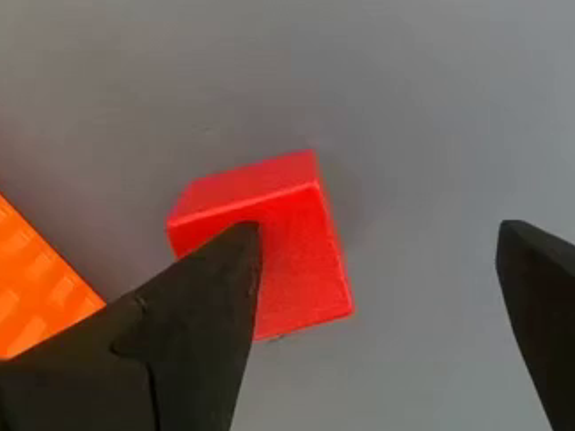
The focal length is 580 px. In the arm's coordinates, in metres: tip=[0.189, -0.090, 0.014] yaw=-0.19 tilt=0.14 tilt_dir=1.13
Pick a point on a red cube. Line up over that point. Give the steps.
Red cube: at (268, 245)
Going straight down, the gripper lands at: (362, 204)
Gap right in the image ≈ -0.020 m
Gap up in the image ≈ 0.001 m
Image right, in the arm's axes = (cos(yaw), sin(yaw)) = (cos(-0.19), sin(-0.19)) = (0.982, -0.189)
Image up, in the arm's axes = (-sin(yaw), cos(yaw)) = (0.189, 0.982)
Move = gap right · image right + gap up · image up = -0.020 · (0.982, -0.189) + 0.001 · (0.189, 0.982) = (-0.019, 0.005) m
Goal = tip + move = (0.189, -0.090) + (-0.019, 0.005) = (0.170, -0.085) m
Distance to move = √((-0.019)² + 0.005²) = 0.01965 m
Lined up to begin with (within 0.02 m)? 0.01965 < 0.02, so yes
